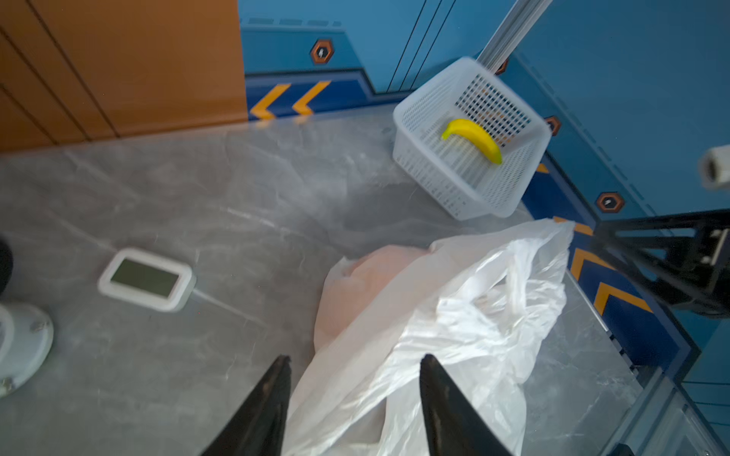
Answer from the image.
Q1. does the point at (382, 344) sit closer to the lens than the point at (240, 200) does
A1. yes

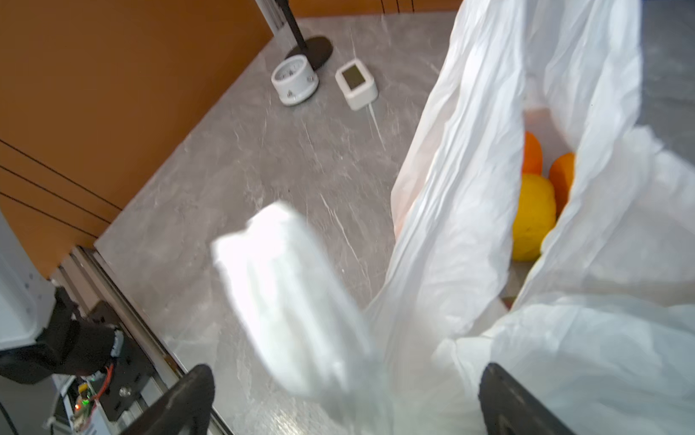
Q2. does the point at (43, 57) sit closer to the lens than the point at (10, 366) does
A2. no

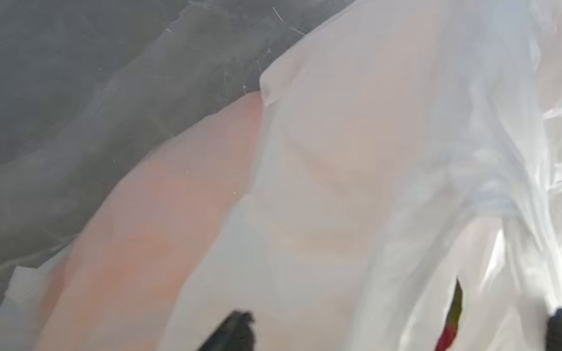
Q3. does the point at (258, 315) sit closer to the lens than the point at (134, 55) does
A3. yes

